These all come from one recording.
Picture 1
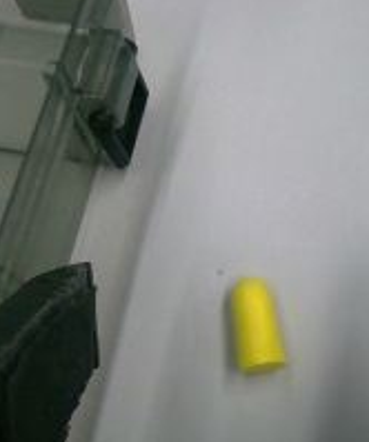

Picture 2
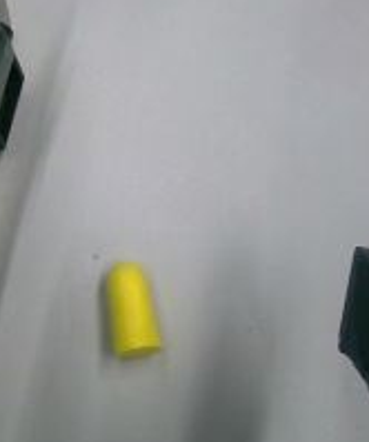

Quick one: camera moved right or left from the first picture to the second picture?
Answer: right
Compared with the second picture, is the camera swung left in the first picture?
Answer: yes
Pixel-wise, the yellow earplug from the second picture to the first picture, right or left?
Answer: right
